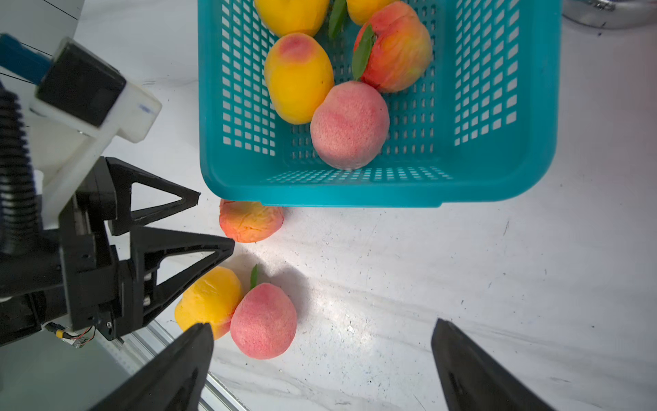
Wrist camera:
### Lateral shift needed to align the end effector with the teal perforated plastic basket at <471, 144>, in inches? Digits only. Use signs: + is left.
-5

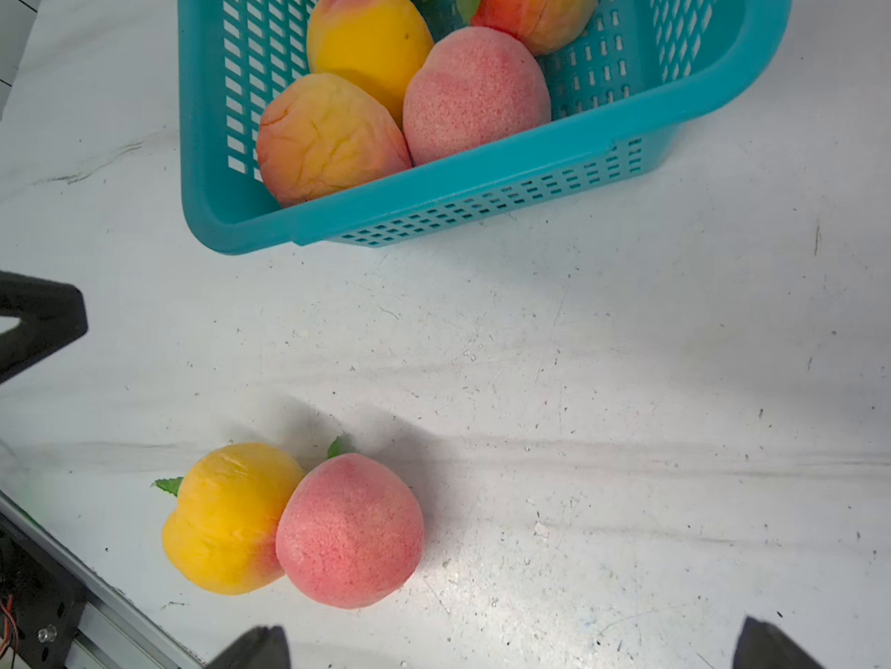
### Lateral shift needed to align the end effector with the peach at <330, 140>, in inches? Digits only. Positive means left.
+3

